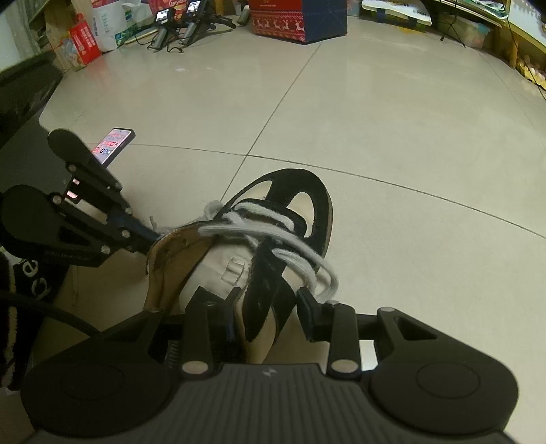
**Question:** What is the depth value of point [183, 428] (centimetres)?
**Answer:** 3.6 centimetres

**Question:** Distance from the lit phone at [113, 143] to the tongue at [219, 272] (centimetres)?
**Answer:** 39.0 centimetres

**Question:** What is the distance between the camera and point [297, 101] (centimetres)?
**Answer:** 37.1 centimetres

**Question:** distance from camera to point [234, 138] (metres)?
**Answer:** 0.340 metres

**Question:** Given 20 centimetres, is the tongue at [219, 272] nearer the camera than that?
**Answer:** Yep

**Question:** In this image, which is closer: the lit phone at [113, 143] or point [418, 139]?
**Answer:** Point [418, 139]

